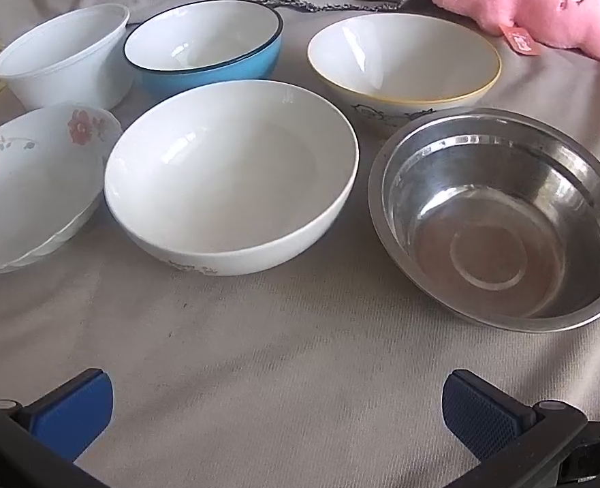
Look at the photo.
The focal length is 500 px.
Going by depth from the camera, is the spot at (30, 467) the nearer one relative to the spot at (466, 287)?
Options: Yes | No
Yes
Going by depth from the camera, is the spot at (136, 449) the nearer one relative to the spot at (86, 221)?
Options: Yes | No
Yes
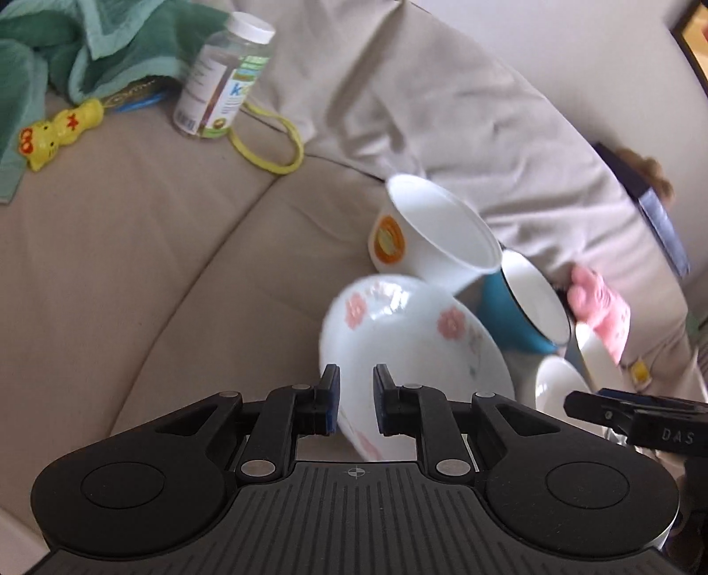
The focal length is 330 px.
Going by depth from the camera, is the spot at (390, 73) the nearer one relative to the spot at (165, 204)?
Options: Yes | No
No
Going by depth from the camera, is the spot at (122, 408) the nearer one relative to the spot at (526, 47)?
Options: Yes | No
Yes
